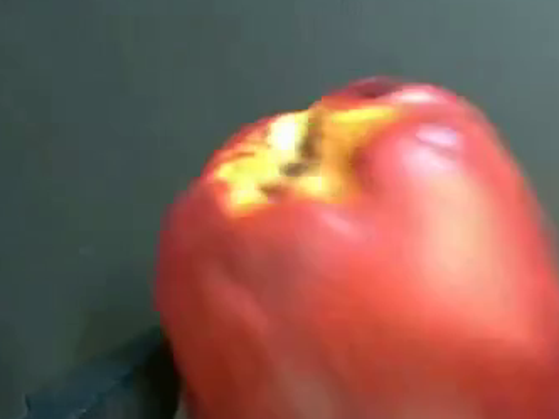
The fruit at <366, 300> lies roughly 3.7 cm from the fingertips.
